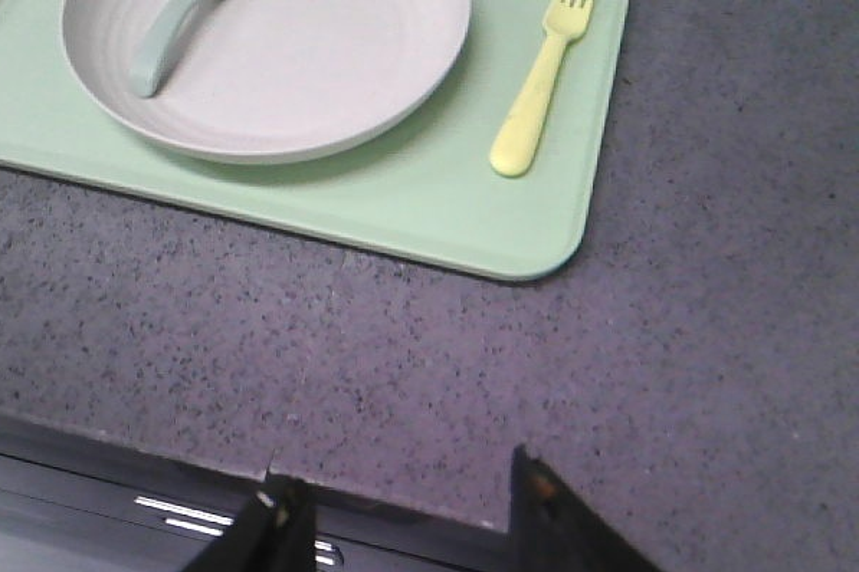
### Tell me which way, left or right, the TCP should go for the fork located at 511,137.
right

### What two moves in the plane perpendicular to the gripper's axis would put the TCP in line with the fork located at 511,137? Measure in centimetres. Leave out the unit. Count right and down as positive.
5.7, -3.4

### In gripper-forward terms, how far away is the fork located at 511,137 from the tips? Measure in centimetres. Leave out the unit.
29.2

